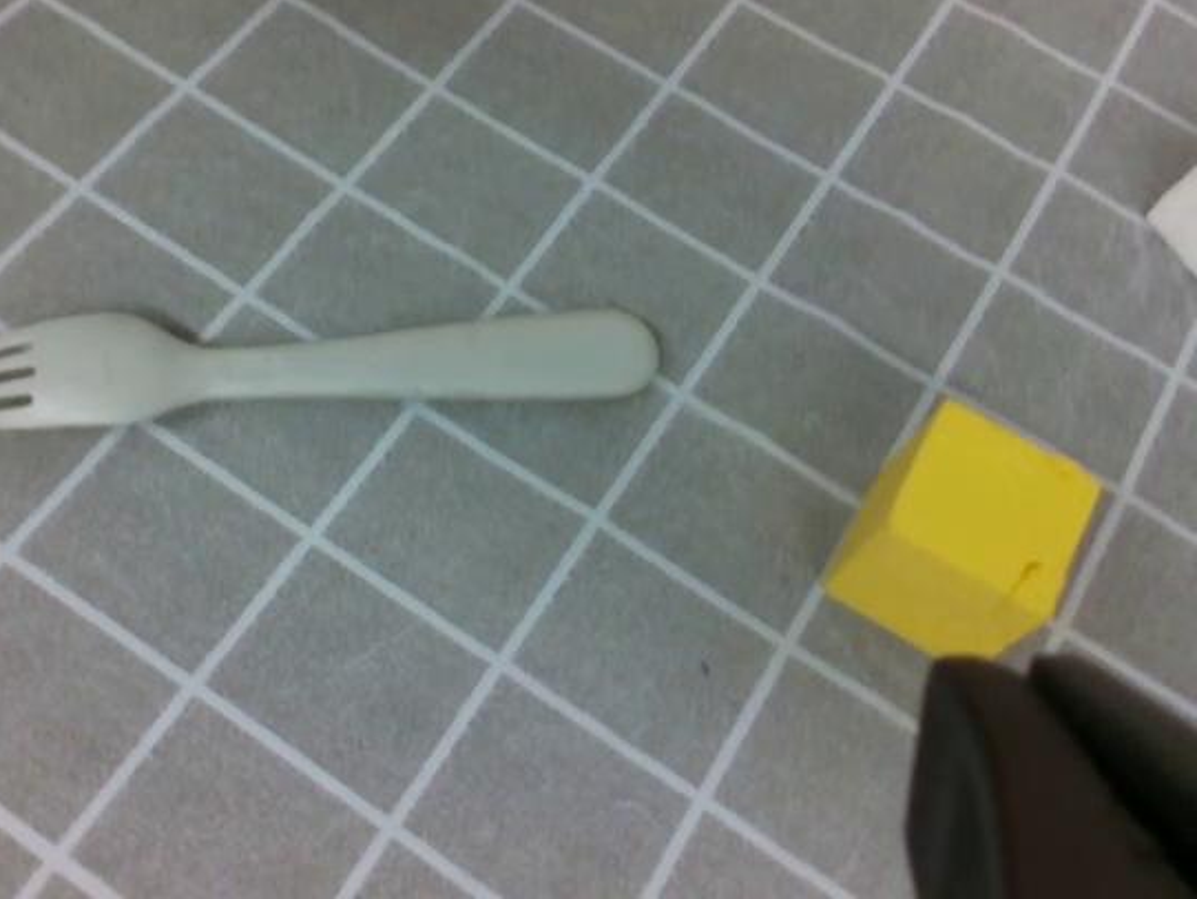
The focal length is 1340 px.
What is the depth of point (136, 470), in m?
0.282
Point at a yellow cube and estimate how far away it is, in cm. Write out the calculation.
Location: (965, 525)
Edge pixels: (912, 645), (1020, 437)
Size in pixels = √((1020 − 912)² + (645 − 437)²) = 234 px
Actual size ≈ 4.9 cm
Depth = focal length × actual size ÷ size in pixels = 1340 × 4.9 ÷ 234 = 28.1 cm
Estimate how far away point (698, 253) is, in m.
0.324
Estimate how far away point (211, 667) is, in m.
0.265
